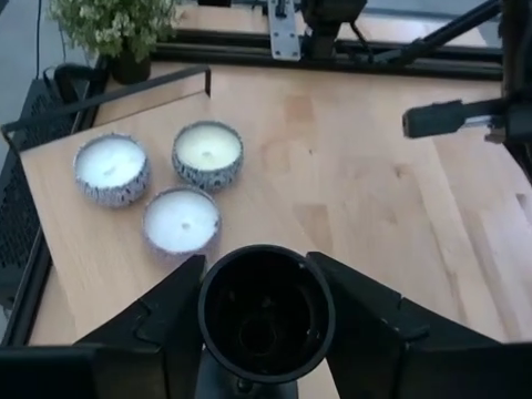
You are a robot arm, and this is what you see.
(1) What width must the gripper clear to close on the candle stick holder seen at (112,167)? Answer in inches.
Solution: 2.3 in.
